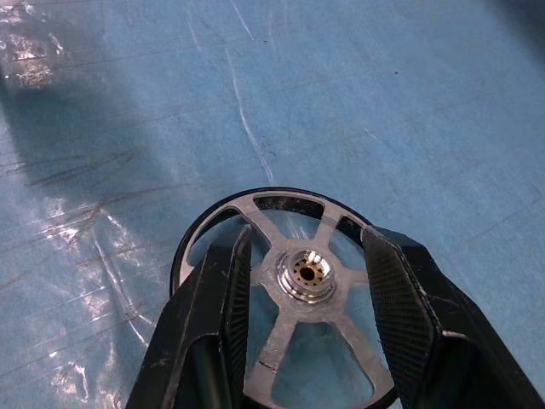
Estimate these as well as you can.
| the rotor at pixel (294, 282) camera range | 11 cm |
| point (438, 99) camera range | 21 cm |
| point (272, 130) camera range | 17 cm |
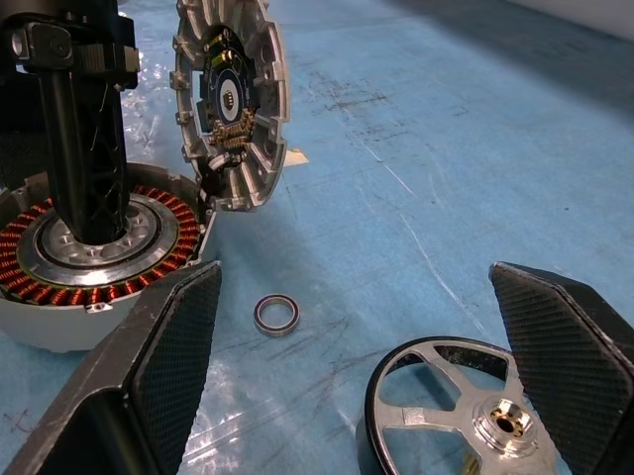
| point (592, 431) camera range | 7 cm |
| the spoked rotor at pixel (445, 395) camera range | 15 cm |
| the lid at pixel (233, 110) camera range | 15 cm |
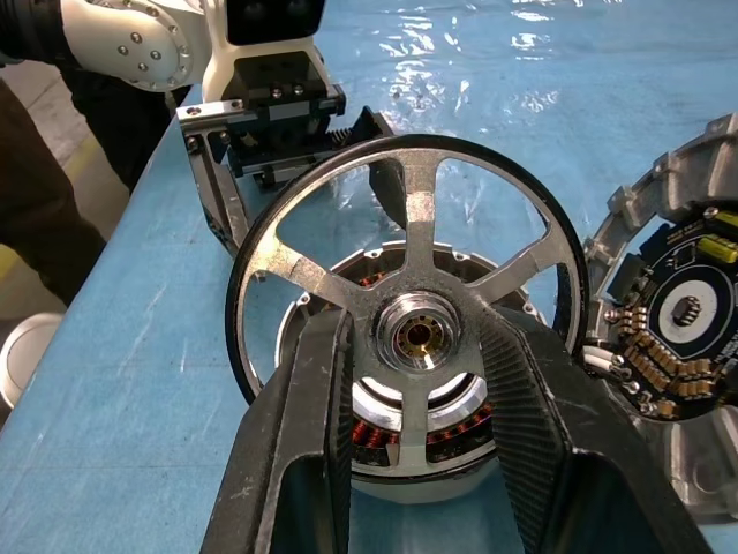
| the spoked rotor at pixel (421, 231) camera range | 10 cm |
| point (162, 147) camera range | 32 cm |
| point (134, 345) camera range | 21 cm |
